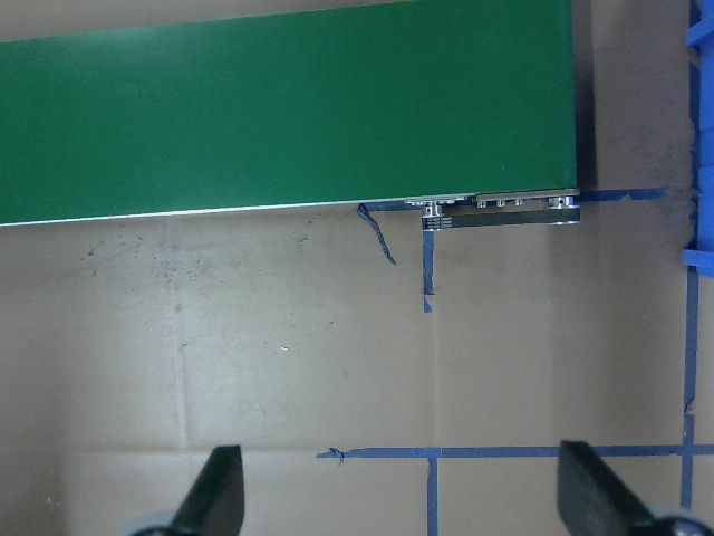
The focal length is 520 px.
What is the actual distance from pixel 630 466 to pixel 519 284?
0.671ft

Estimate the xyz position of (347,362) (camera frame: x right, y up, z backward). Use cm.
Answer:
(-1.1, -9.1, -50.3)

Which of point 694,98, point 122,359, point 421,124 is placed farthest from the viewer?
point 122,359

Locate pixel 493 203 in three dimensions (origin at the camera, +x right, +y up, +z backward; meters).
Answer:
(0.108, 0.052, -0.416)

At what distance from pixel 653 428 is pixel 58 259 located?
0.60m

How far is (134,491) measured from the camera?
533mm

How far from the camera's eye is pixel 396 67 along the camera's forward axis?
0.40 m

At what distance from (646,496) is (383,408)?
26.4cm

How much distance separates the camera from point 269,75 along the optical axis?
41.0cm

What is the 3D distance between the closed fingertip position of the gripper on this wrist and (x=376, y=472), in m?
0.38

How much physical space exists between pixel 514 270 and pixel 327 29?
0.869ft

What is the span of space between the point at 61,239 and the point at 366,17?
1.181ft

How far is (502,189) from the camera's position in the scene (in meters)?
0.40

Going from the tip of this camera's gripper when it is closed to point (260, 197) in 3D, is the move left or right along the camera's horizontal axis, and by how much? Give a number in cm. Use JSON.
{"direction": "left", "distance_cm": 9.2}

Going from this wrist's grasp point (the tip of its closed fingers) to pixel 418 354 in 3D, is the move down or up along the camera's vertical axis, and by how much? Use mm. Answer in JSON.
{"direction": "down", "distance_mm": 25}

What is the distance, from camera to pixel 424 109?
0.40 m

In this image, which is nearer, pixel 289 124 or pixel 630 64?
pixel 289 124

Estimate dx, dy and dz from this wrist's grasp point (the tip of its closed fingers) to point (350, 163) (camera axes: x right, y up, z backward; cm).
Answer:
(-1.8, 14.0, -25.1)

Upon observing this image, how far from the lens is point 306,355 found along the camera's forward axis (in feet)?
1.66

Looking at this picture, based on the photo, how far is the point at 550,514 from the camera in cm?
50.1

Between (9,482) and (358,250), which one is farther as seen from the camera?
(9,482)

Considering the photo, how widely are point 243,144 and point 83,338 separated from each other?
0.27 m

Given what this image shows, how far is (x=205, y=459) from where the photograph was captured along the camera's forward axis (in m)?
0.52

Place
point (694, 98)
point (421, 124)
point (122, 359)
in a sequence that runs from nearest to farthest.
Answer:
point (421, 124) < point (694, 98) < point (122, 359)

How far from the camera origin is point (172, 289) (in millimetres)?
509

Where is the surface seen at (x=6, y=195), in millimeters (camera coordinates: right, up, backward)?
(-298, 61, -436)

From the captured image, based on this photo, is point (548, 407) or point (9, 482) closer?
point (548, 407)
